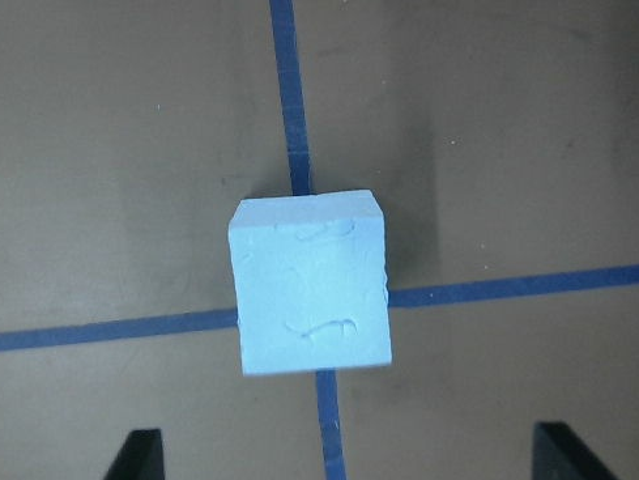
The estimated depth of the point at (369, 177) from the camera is 28 cm.
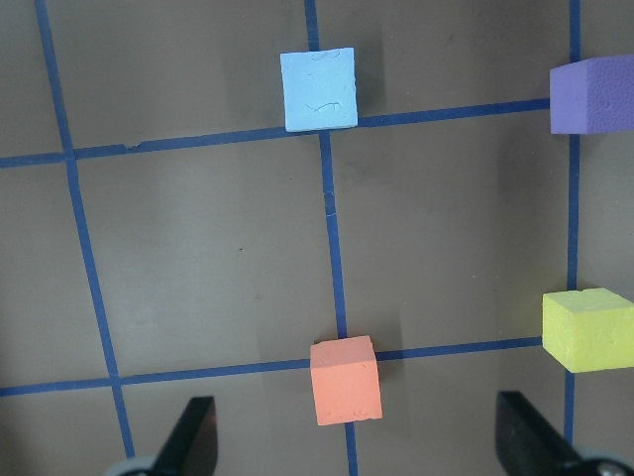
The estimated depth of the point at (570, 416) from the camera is 50 cm.
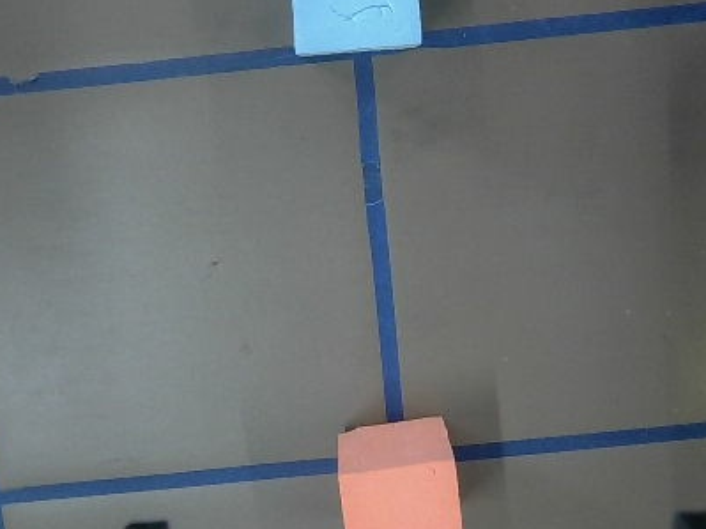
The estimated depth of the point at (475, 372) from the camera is 48 cm.
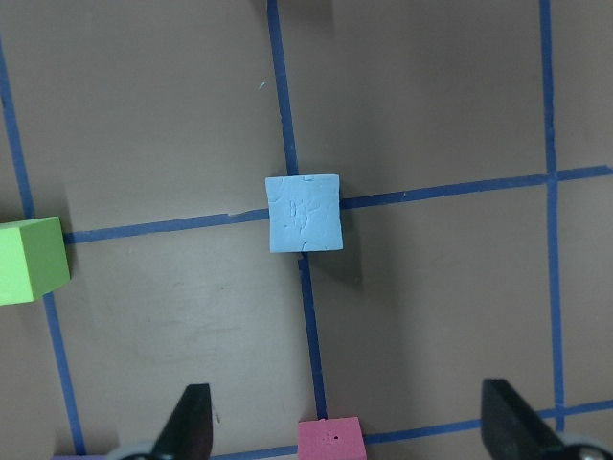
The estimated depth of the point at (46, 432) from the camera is 46 cm.
